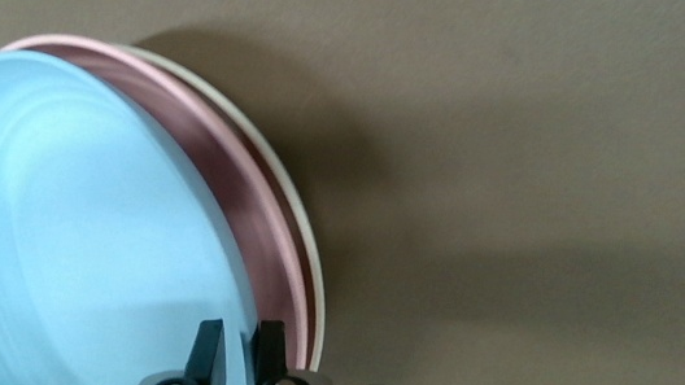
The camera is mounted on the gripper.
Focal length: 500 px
Prompt: how far up or down should you move the gripper, in its own frame, to line up on the blue plate at (83,252)? In centimetres, please. Leave out the unit. Use signs: + is up.
Response: 1.6

Prompt: What direction, left or right, puts the gripper in line with the blue plate at (83,252)?
Response: left

Prompt: how far is the blue plate at (83,252) in front of gripper along the direction its pointing
In centimetres, please. Leave out the unit.
Response: 5.6

